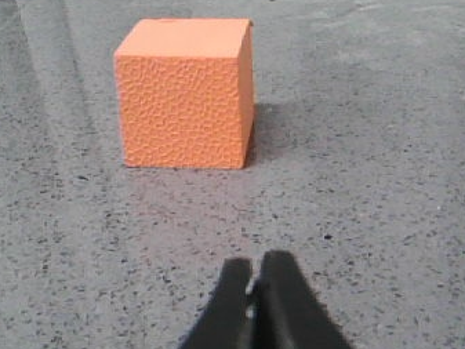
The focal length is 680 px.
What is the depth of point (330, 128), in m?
0.374
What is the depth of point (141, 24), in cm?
36.0
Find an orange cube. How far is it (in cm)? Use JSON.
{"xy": [185, 87], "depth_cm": 31.7}
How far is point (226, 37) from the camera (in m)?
0.333
